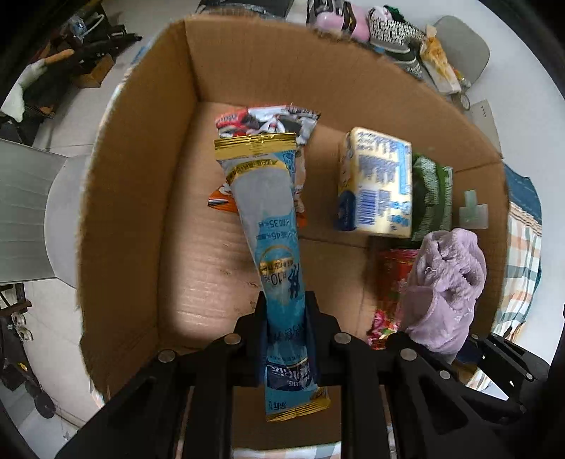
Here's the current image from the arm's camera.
The real-world distance between the red packet @ x=392, y=275 and the cardboard box @ x=141, y=198 is approximately twenty-two centimetres.
Of the cartoon snack bag @ x=268, y=122 and the red packet @ x=392, y=275, the more remote from the camera is the red packet.
A straight line from the long blue snack sachet @ x=268, y=226 to the green pack @ x=433, y=201 would be eighteen centimetres long.
The depth of the long blue snack sachet @ x=268, y=226 is nine centimetres.
